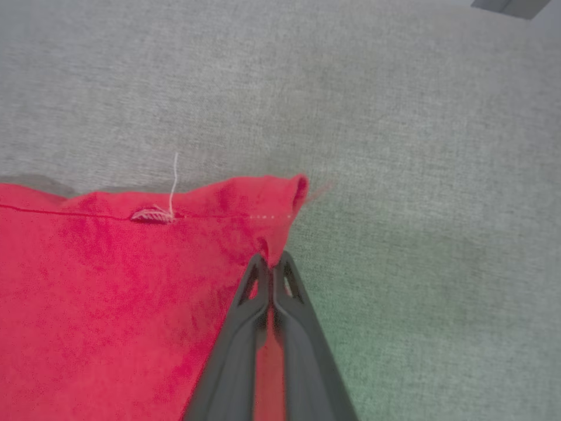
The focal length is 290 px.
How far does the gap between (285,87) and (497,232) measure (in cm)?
14.1

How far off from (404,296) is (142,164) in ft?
0.519

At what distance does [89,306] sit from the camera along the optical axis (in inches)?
5.04

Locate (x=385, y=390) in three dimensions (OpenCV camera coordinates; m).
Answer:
(0.051, 0.087, 0.141)

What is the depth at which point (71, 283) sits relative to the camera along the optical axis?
0.130 meters

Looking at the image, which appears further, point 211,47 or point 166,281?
point 211,47

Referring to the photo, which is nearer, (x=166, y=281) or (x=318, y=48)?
(x=166, y=281)

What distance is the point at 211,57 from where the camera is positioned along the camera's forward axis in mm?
178

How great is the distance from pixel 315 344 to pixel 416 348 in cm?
10.5

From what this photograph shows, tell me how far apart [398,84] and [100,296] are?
19.7 cm

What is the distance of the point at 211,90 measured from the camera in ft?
0.567

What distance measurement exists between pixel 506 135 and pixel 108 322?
23.0cm

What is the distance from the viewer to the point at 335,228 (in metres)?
0.156

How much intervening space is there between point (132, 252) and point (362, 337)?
0.391 ft

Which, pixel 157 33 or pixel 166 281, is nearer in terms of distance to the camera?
pixel 166 281

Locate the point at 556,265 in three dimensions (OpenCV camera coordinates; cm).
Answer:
(14.2, 2.8, 15.1)

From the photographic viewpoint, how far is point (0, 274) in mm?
128

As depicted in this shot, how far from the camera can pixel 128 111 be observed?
16.7 cm

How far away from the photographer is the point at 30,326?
0.411 feet

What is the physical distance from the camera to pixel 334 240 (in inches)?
6.08

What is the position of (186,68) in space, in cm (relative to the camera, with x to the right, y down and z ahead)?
(-5.8, -8.8, 17.5)
